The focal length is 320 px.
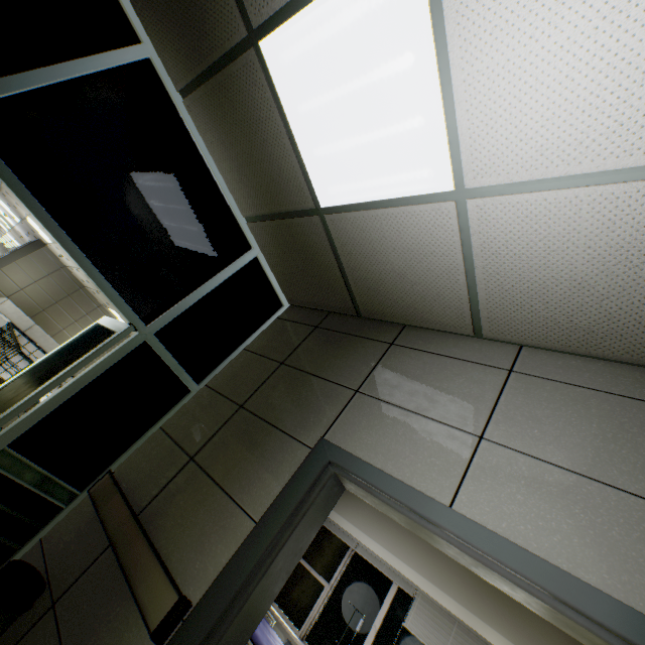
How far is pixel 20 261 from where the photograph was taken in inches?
477

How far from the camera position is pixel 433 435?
1769 millimetres

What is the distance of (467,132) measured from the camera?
1437 millimetres

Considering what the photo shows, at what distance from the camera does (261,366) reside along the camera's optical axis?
9.36 ft

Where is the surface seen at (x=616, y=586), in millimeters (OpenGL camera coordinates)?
(1011, -907, -1109)

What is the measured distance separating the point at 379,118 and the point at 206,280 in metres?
1.90

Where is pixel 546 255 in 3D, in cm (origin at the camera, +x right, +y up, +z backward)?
(109, 33, -157)

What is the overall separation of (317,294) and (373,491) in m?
1.81

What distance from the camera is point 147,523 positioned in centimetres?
201

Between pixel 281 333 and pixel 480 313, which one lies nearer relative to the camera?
pixel 480 313

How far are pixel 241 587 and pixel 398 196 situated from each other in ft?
7.07

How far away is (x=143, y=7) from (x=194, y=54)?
0.45 metres

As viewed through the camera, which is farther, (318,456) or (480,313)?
(480,313)

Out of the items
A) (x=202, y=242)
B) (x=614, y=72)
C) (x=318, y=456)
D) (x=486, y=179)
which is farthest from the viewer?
(x=202, y=242)

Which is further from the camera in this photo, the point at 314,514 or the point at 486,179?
the point at 314,514

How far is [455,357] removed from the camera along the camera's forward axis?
214 centimetres

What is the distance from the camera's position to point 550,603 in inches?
44.5

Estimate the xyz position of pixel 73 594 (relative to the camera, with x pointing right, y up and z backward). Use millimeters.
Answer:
(-1411, -1536, -1824)

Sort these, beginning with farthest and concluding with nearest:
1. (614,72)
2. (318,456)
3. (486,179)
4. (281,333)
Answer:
1. (281,333)
2. (318,456)
3. (486,179)
4. (614,72)

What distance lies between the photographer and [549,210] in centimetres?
144

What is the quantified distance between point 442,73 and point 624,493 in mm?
1874

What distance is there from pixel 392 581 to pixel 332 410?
5.26m

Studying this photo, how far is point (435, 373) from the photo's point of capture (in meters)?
2.09
